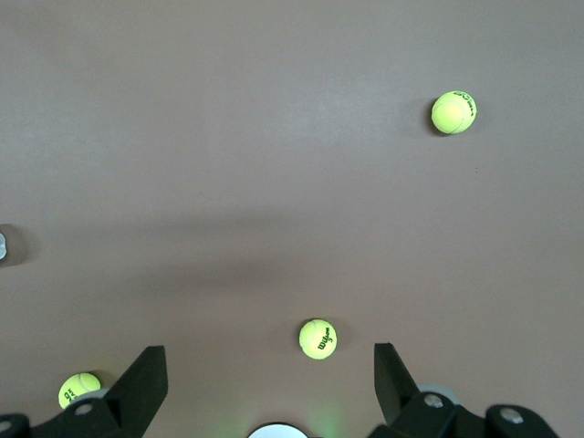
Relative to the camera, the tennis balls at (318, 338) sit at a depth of 0.618 metres.
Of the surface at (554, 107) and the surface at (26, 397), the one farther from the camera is the surface at (26, 397).
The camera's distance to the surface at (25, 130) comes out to 0.612 metres.
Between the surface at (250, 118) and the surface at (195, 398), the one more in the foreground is the surface at (250, 118).
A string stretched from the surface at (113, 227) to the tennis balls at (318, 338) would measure 0.422 metres.
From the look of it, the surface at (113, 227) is 0.643 metres from the camera.
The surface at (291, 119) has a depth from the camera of 0.609 metres.
